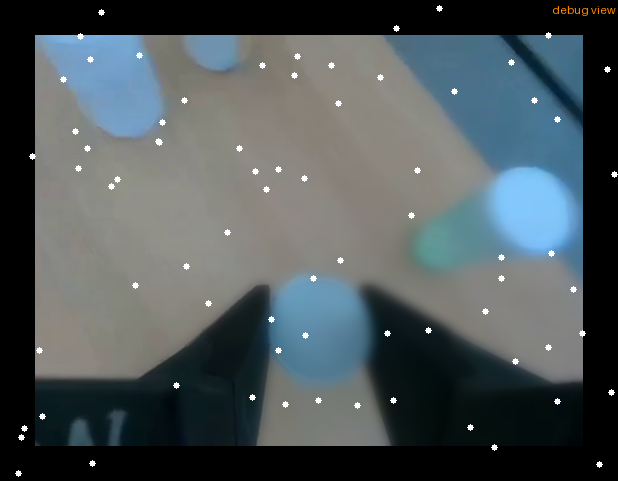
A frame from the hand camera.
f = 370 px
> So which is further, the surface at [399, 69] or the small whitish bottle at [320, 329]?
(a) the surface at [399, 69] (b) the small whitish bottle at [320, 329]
a
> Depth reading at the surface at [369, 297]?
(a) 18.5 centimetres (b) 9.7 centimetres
b
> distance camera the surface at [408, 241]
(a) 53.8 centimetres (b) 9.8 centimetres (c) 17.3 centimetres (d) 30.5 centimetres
c
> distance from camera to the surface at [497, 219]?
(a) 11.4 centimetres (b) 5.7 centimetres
a
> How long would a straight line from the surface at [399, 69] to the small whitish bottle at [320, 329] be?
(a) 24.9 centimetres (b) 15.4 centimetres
b
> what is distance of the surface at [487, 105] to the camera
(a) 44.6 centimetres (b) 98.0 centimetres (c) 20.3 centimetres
b
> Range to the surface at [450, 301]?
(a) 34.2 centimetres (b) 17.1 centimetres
b
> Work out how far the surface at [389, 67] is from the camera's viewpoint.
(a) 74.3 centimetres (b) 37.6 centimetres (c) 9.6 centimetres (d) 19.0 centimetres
d
